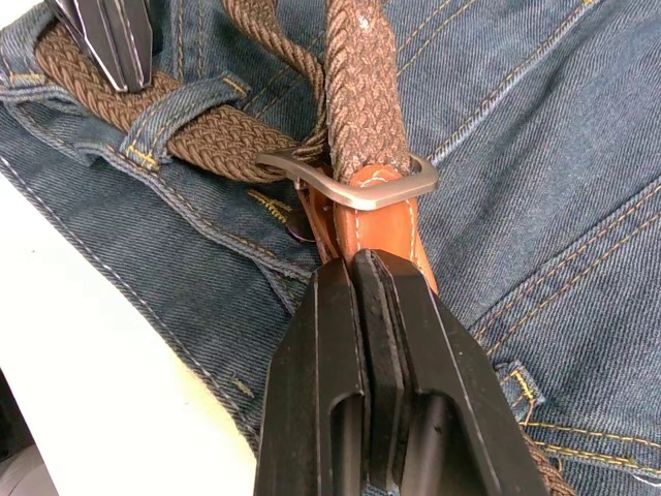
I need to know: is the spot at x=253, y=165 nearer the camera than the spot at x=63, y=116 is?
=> Yes.
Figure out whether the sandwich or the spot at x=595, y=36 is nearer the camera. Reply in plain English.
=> The camera can't see the sandwich from here.
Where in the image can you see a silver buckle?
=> x=367, y=196
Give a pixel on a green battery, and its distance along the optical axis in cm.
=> I don't see a green battery.
